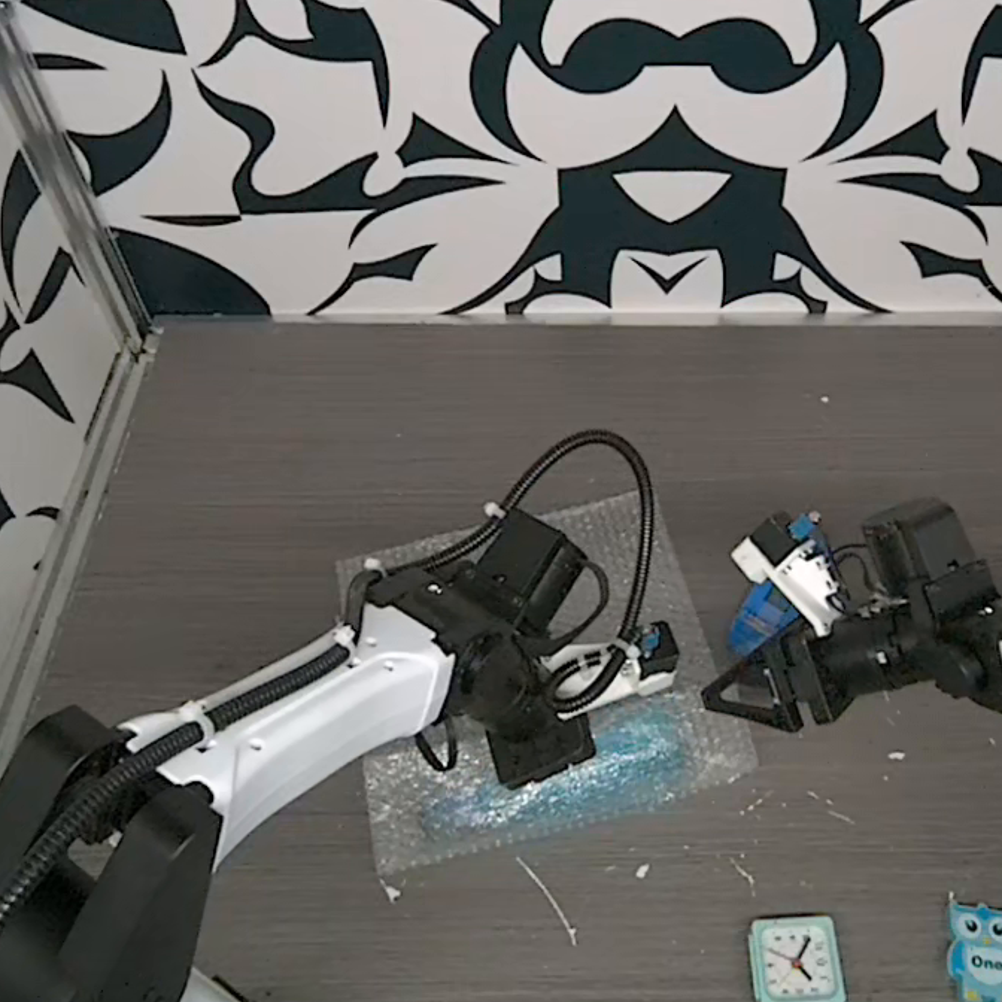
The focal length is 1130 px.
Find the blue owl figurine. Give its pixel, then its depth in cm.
(986, 959), 81.2 cm
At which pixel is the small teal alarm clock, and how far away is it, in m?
(795, 955), 0.807 m
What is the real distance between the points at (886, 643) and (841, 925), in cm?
21.7
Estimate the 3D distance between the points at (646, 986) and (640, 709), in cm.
19.5
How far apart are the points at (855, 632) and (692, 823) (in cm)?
21.4
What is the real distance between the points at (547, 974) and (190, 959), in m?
0.413
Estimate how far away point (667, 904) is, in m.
0.856
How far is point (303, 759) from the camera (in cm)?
51.9
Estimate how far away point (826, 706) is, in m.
0.780
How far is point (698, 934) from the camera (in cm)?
83.7
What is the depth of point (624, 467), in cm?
77.2
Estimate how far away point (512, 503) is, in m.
0.732
